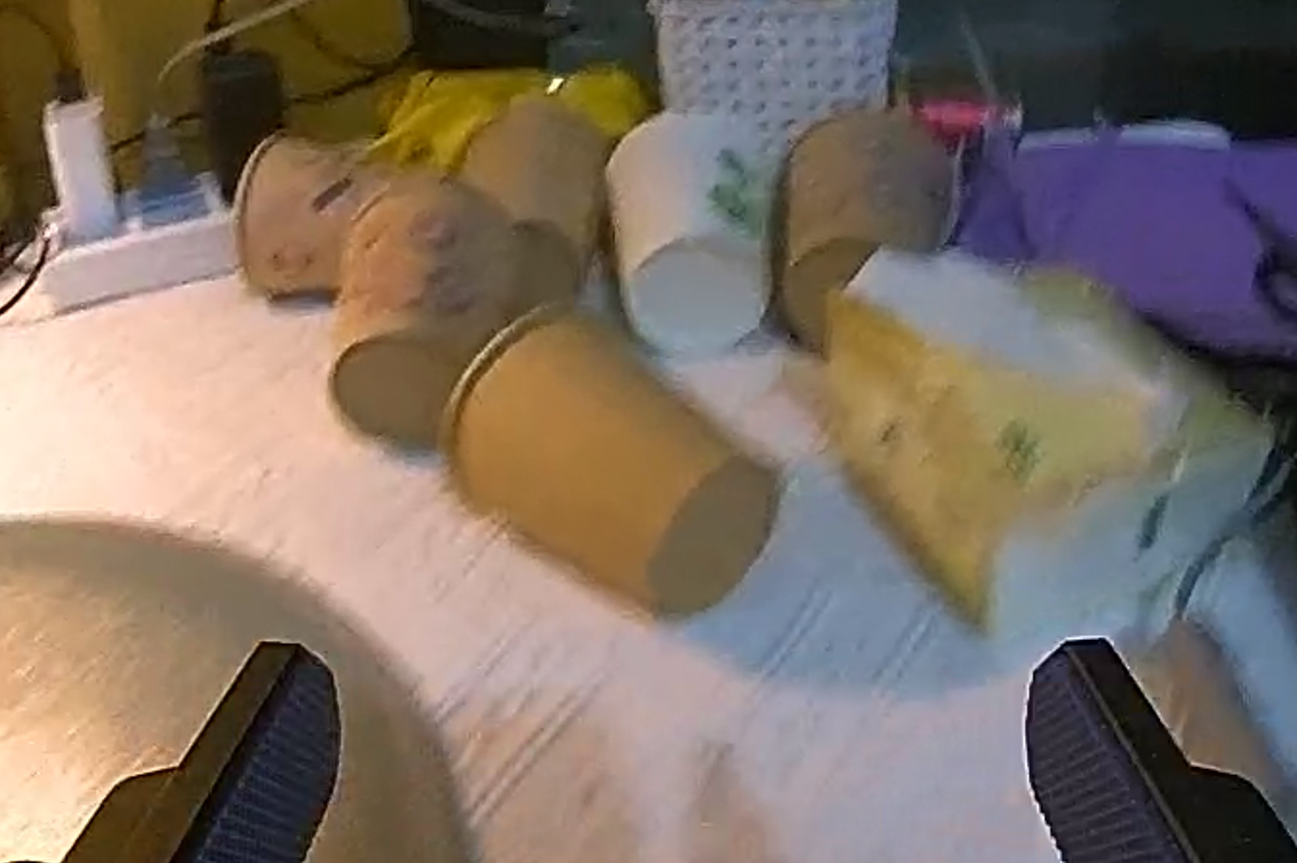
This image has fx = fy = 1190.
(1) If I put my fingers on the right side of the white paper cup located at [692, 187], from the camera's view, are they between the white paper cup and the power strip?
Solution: No.
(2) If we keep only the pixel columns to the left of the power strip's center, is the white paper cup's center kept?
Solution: No.
